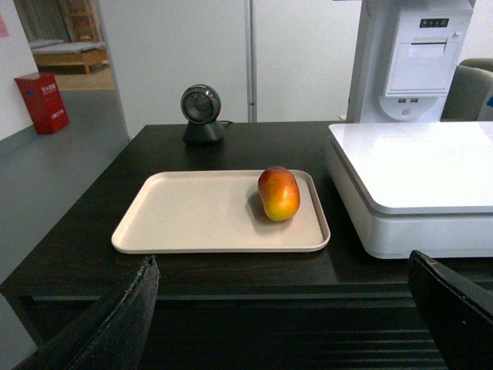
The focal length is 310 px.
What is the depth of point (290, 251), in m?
0.407
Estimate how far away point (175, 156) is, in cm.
68.6
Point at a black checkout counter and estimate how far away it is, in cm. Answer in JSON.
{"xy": [232, 270], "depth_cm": 39.0}
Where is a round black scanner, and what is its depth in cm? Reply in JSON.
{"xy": [201, 112], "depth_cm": 71.5}
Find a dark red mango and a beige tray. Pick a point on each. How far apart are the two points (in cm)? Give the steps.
Dark red mango: pixel (278, 194), depth ≈ 44.2 cm
Beige tray: pixel (193, 212), depth ≈ 49.2 cm
Difference in the image plane ≈ 13.4 cm
Depth difference = 49.2 - 44.2 = 5.0 cm
Total distance = √(difference in the image plane² + depth difference²) = √(13.4² + 5.0²) = 14.3 cm
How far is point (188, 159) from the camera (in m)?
0.669
